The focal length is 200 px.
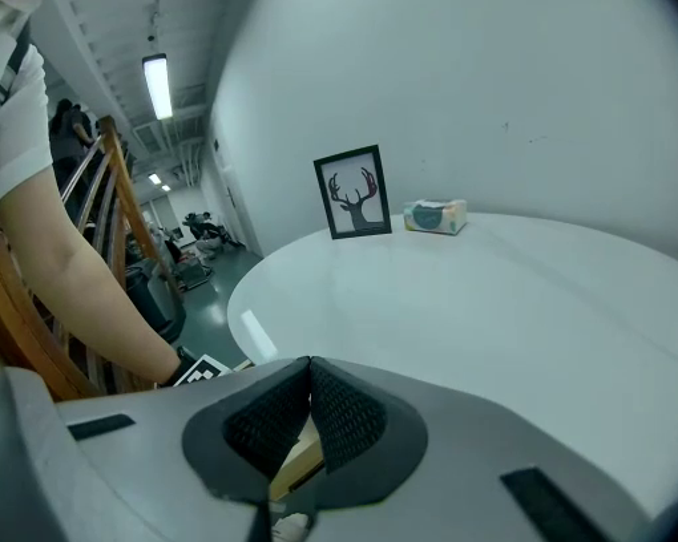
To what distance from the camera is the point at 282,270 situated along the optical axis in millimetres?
418

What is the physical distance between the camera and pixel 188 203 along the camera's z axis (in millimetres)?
3549

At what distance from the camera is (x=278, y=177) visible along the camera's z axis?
1.287 metres

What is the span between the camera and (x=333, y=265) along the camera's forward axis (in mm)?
389

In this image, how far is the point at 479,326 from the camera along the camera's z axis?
0.191 m

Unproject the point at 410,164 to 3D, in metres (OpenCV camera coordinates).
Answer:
(0.231, -0.333, 0.579)

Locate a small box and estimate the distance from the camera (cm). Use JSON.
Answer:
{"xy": [434, 215], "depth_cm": 39.4}

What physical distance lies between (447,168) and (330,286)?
481 millimetres

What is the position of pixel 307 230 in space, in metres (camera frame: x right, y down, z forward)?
(-0.204, -0.269, 1.299)

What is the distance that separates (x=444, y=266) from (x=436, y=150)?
0.397 m

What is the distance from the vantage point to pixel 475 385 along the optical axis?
0.139m

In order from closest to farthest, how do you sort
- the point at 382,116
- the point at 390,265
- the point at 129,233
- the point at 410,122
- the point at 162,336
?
1. the point at 390,265
2. the point at 410,122
3. the point at 382,116
4. the point at 162,336
5. the point at 129,233

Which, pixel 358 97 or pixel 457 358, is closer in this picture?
pixel 457 358

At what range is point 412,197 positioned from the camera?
0.629 metres

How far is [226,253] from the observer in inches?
140.53

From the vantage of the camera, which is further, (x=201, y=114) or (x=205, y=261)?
(x=205, y=261)

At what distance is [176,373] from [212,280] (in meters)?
2.753

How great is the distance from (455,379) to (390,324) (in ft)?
0.295
